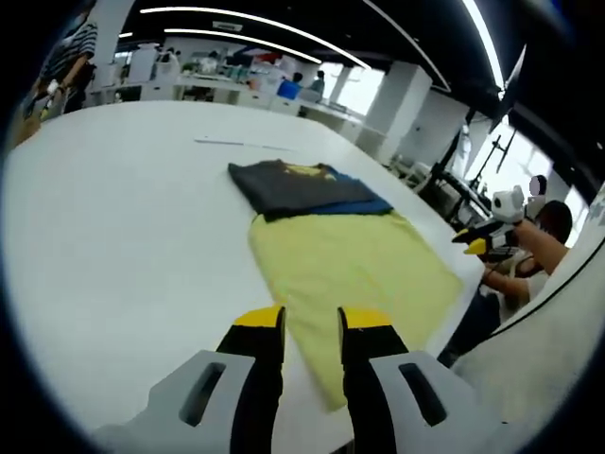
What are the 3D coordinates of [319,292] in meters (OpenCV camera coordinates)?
(0.009, 0.076, 0.213)

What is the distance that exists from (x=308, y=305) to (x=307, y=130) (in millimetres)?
812

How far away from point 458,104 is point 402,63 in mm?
1540

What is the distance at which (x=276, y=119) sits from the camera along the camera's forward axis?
0.81 m

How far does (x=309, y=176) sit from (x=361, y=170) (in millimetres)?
267

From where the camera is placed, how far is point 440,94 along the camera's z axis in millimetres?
3217

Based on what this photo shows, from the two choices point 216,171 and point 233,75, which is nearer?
point 216,171

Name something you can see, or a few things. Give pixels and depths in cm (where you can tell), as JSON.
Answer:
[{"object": "template", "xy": [350, 264], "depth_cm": 26.7}, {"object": "folded garment", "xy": [298, 187], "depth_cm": 35.3}, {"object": "large white round table", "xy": [123, 226]}]

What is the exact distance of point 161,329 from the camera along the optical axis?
11.9 cm

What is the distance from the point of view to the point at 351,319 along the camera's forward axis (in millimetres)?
94

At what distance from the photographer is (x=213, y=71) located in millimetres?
3766

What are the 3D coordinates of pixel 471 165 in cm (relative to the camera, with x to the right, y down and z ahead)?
(332.4, -121.9, 305.7)

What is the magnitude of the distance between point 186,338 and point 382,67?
5.77 m

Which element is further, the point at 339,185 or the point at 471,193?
the point at 471,193

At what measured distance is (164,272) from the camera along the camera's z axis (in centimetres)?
16.1

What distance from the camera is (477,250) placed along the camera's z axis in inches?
10.95

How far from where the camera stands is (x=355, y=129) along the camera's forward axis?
283.5cm

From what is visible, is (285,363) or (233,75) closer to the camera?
(285,363)
